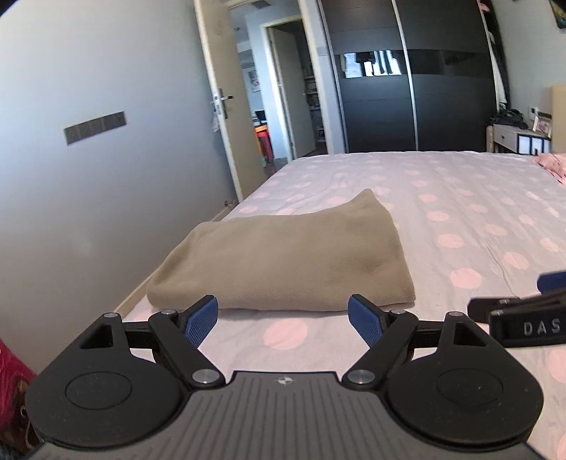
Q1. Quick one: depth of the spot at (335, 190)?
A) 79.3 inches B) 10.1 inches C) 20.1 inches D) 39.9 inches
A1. D) 39.9 inches

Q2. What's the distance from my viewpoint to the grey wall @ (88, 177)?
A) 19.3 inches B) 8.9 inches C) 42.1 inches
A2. C) 42.1 inches

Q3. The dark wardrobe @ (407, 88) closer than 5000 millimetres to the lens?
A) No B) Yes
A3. B) Yes

